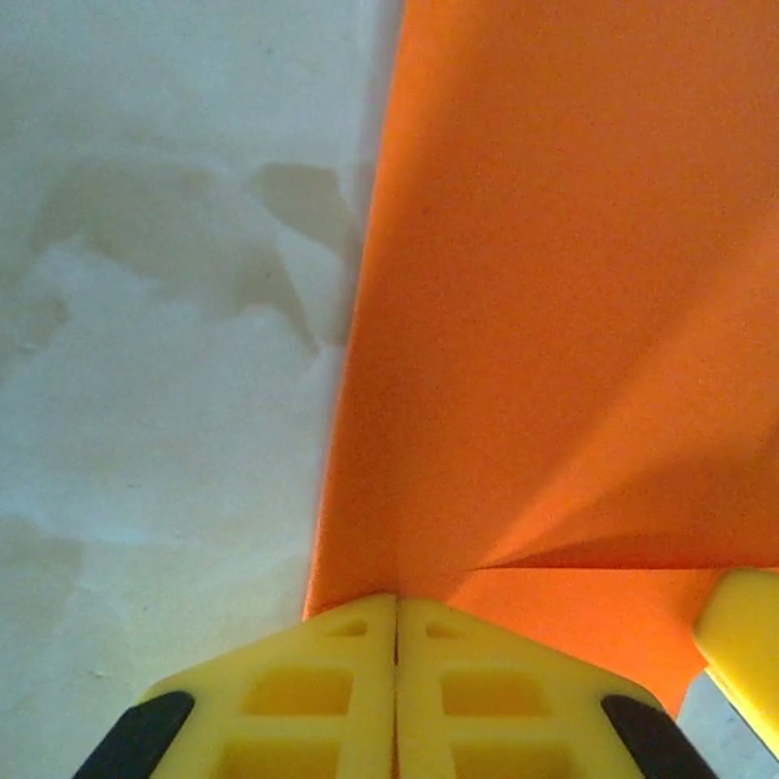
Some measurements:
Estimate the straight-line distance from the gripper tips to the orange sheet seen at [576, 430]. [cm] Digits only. 4.0
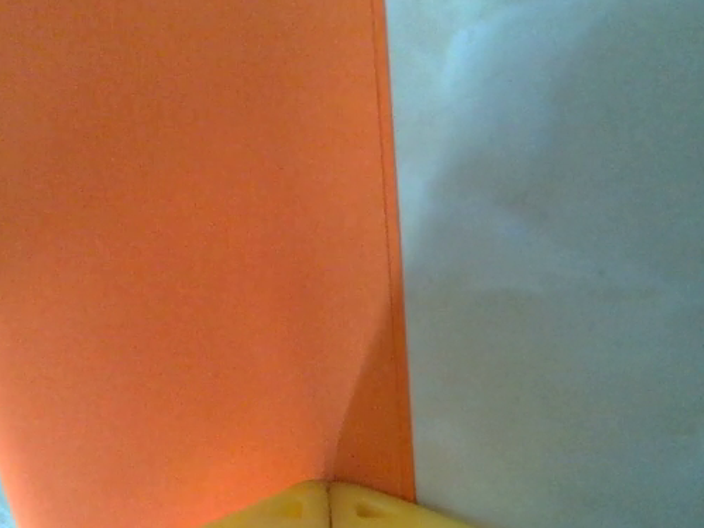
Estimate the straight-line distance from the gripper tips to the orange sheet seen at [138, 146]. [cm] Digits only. 6.9
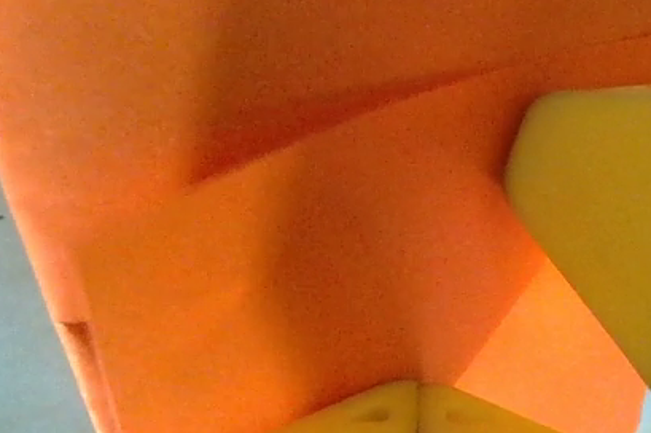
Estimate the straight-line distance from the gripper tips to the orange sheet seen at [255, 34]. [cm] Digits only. 6.2
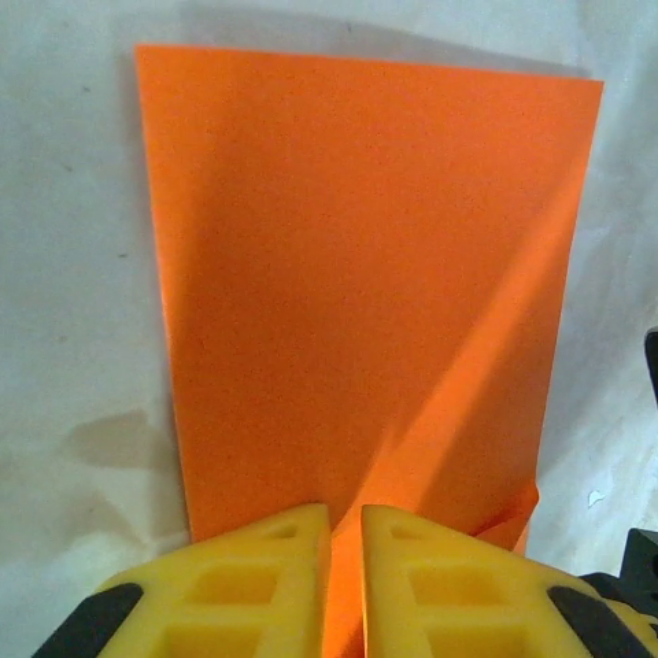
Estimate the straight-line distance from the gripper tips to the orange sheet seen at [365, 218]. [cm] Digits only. 5.3
